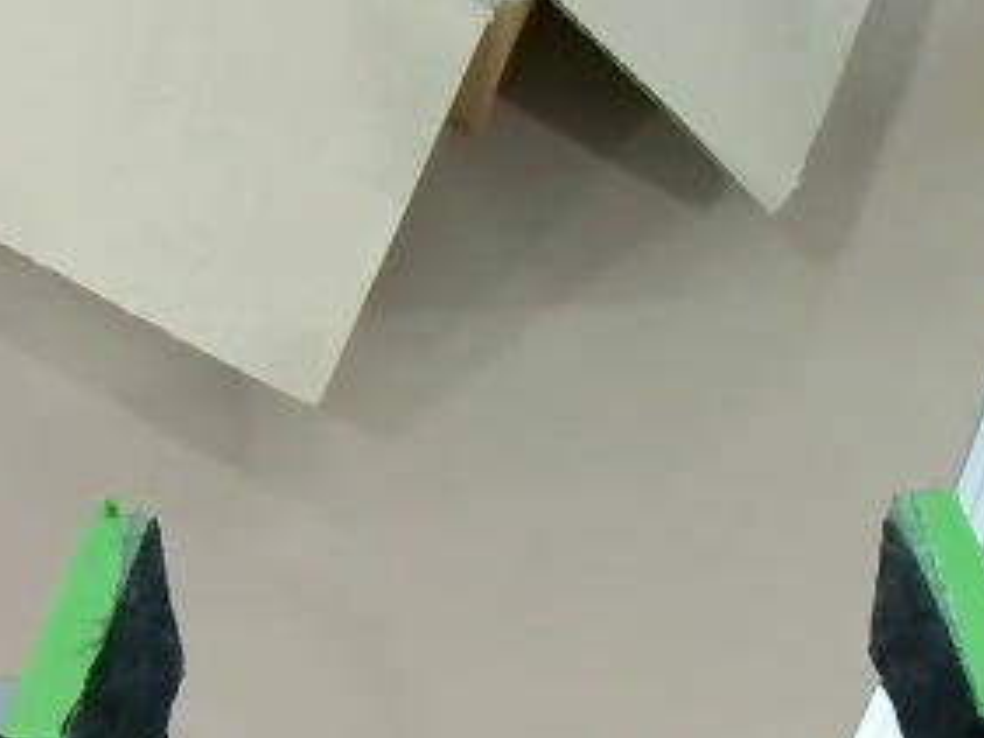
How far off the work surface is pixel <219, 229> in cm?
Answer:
4.9
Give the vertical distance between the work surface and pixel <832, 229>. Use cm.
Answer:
0.0
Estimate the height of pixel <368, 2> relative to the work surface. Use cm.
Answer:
9.4
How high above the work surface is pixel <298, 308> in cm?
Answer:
4.3
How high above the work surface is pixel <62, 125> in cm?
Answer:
5.3
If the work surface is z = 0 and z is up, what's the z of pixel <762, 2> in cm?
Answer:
6.5
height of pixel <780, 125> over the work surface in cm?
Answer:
4.9
